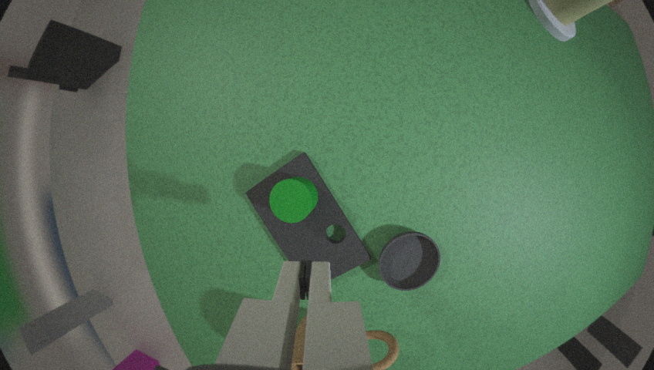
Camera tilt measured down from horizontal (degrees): 81°
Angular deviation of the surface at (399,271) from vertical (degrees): 90°
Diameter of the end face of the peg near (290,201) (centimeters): 3.5 cm
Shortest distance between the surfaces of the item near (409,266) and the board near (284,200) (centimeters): 0.7 cm
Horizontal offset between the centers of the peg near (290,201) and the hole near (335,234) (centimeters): 4.8 cm
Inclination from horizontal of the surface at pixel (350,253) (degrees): 0°
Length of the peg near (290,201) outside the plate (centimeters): 2.8 cm
